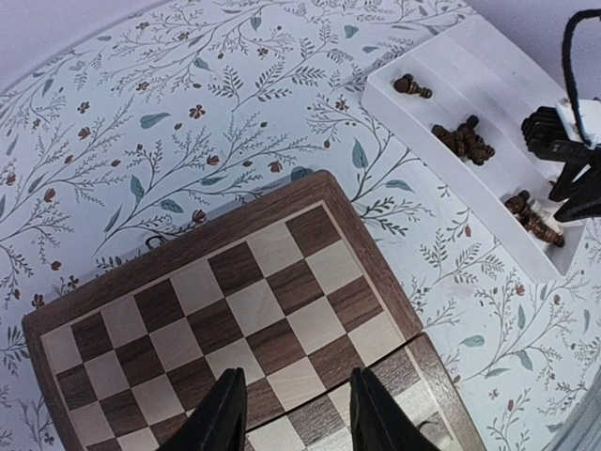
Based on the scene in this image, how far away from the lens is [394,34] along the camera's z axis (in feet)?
1.161

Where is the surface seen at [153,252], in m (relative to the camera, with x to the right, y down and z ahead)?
(-0.105, 0.023, 0.216)

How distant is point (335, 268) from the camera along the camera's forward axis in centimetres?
22.0

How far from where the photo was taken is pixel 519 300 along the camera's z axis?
0.244 m

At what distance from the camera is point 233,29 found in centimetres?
33.7

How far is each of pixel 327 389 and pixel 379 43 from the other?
37.0 cm

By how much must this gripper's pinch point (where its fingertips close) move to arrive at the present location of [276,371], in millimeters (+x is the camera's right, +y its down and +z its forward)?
(-14, 46, 99)

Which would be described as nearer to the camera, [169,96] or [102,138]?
[102,138]

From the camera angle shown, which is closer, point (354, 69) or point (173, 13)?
point (354, 69)

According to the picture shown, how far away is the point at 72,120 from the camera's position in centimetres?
28.0

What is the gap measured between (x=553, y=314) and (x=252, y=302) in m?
0.291

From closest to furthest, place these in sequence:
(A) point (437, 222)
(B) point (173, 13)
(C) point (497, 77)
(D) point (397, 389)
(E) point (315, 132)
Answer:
(D) point (397, 389) < (A) point (437, 222) < (E) point (315, 132) < (C) point (497, 77) < (B) point (173, 13)

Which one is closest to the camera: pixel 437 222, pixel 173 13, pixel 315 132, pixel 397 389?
pixel 397 389

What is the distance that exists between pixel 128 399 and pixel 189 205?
6.31 inches

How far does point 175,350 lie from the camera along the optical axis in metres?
0.193

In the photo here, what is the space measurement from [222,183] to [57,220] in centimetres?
16.5

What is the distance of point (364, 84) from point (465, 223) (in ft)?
0.576

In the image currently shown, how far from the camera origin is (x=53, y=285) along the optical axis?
22.2cm

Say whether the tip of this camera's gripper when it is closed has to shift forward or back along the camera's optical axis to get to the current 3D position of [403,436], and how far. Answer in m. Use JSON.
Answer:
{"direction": "back", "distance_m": 0.037}

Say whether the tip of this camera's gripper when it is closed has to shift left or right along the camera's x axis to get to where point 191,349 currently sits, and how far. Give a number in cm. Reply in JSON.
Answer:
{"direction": "left", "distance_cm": 7.2}

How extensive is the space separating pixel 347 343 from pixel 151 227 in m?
0.178

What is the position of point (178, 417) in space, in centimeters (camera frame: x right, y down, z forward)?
(-8.0, 13.1, 17.6)

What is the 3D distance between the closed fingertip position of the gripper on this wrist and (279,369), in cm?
11.0

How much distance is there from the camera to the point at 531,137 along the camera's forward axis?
0.562ft

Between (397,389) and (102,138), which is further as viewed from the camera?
(102,138)

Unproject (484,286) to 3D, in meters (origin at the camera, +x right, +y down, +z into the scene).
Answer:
(0.165, 0.058, 0.248)

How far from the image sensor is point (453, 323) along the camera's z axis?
235 millimetres
